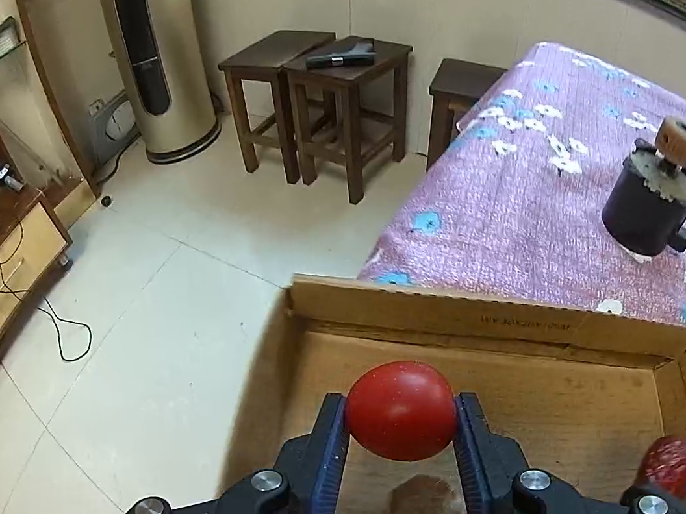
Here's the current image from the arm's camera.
**In a nearest-first ordering of the brown knob and the red tomato located at (399, 413) by distance from the camera, would placing the red tomato located at (399, 413) second be correct or wrong? Answer in JSON.**
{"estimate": "wrong"}

**If you were aiming the camera, would you swing it left or right to put the brown knob dead centre? Answer in JSON.**
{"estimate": "right"}

**If the red tomato located at (399, 413) started tipping sideways toward the brown knob, which side of the red tomato located at (399, 413), left or right as the camera sees it, would need a brace? Answer in JSON.**
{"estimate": "right"}

**If the cardboard tray located at (583, 387) must leave the photo by the nearest side, which way does it travel, left or right? Answer in JSON.**
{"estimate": "right"}

**Ranking the objects by how close they appear to the image's bottom edge, closest first, does the brown knob rank above the red tomato located at (399, 413)? Answer in JSON.**
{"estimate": "no"}

**Towing the red tomato located at (399, 413) and the brown knob away from the lens together, is the red tomato located at (399, 413) the trailing one? Answer in JSON.**
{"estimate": "yes"}

